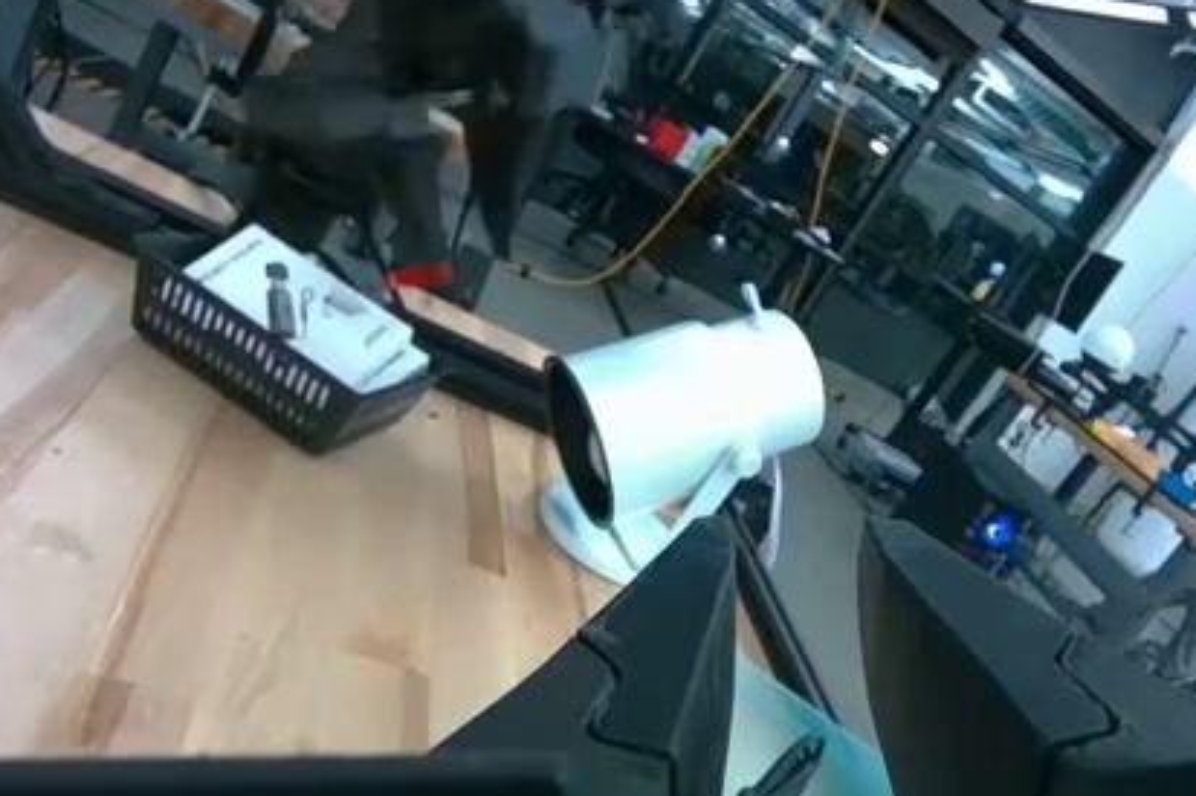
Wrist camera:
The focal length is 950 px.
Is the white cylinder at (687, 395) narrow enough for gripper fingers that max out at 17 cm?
yes
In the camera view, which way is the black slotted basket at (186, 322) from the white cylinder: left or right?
left
